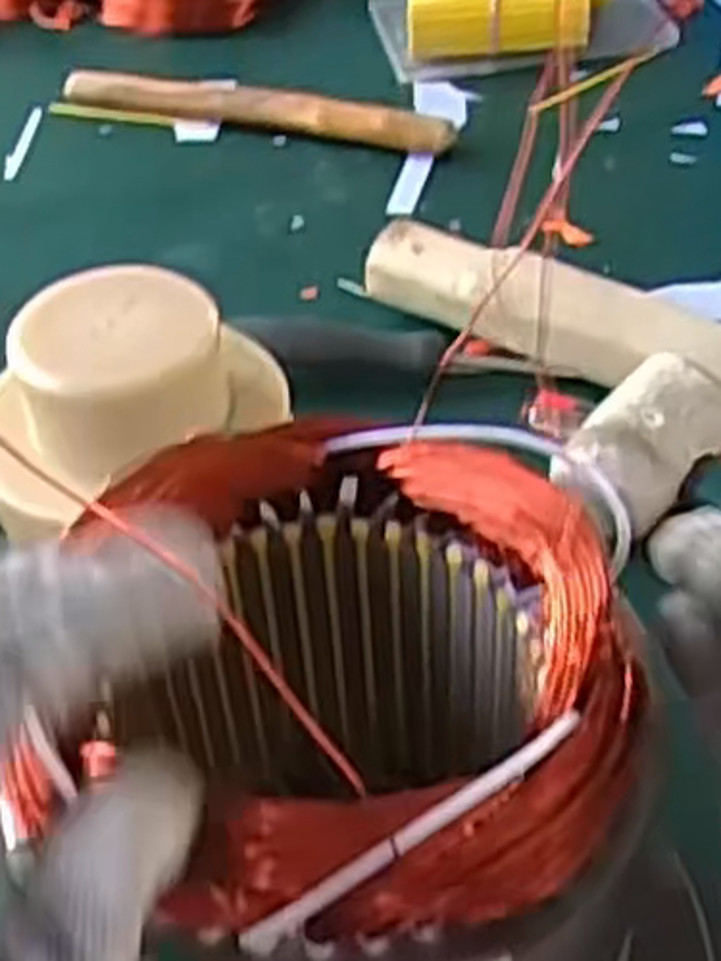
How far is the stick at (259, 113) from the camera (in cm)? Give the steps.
Opposite edges: (64, 80), (457, 138)
Real size ≈ 23.4 cm
Size in pixels = √((457 - 64)² + (138 - 80)²) = 397 px
Focal length ≈ 1340 px
Distance = focal length × real size / size in pixels = 1340 × 23.4 / 397 = 79.0 cm
